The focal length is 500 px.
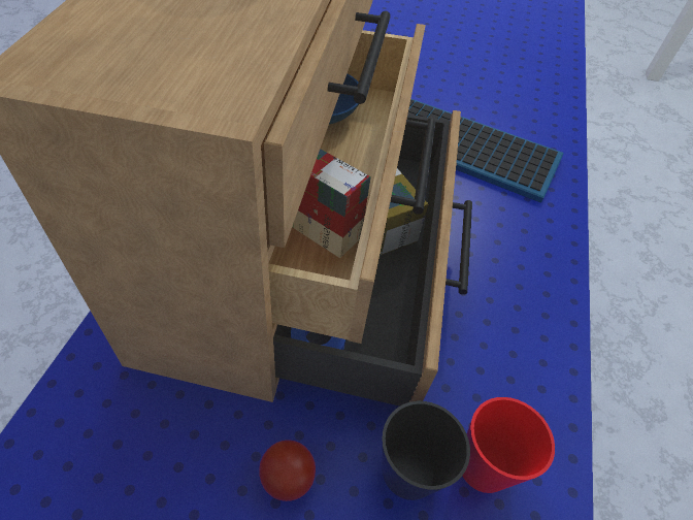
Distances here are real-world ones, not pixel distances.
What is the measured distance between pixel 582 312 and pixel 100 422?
24.22 inches

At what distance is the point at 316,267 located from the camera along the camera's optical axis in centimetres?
53.2

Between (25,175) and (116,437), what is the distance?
12.41 inches

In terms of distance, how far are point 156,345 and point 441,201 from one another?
38.5cm

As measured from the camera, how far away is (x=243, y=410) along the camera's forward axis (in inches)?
22.37

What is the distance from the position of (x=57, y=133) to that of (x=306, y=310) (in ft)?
0.800

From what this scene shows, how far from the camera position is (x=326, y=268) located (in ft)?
1.745

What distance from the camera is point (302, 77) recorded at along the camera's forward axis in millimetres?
363

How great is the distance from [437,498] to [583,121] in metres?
0.756

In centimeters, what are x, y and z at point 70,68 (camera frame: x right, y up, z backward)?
(-18.1, 12.6, -32.2)

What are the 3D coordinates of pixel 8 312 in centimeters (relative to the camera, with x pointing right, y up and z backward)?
(-89.7, -13.9, -129.0)

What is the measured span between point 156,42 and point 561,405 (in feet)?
1.855

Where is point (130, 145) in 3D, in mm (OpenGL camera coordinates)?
(-135, 71, -308)

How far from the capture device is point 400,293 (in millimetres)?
667

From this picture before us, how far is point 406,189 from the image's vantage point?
68.1cm

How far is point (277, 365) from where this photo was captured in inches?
21.94

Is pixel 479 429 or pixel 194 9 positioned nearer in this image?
pixel 194 9

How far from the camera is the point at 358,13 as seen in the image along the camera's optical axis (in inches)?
20.78

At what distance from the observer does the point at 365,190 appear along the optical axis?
1.637 feet
